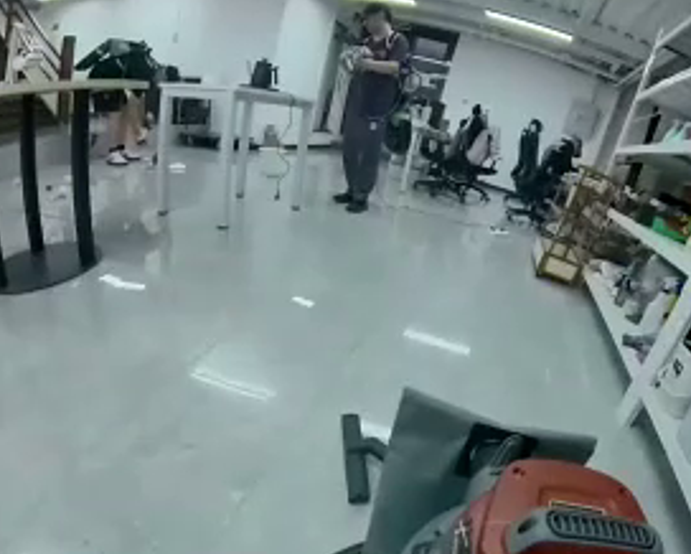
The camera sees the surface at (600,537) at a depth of 0.196 m.
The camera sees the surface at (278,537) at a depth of 0.661 m.
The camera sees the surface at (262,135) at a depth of 6.124 m.
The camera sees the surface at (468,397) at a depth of 1.102 m.
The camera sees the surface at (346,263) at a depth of 2.088 m.
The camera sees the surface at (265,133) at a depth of 6.061 m.
